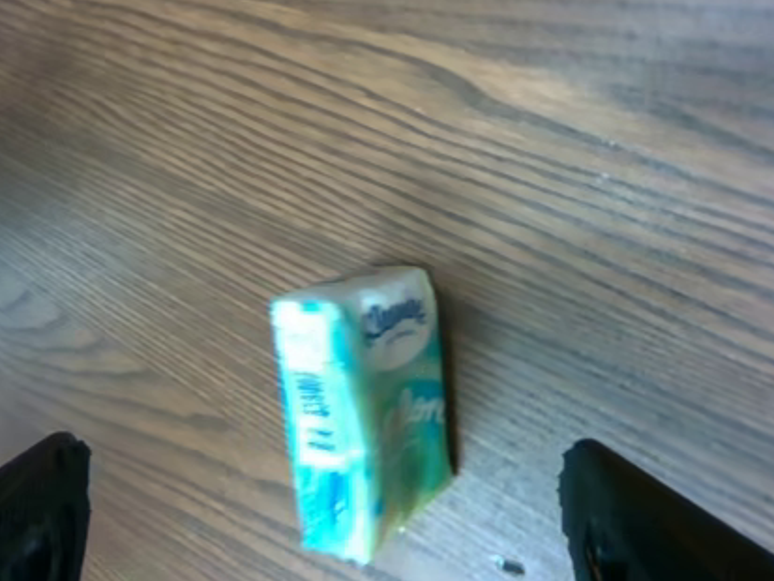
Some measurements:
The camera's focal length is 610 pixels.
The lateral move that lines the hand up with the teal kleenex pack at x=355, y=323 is 0.4 centimeters right.
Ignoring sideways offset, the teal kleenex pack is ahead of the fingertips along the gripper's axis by 6.8 centimeters.
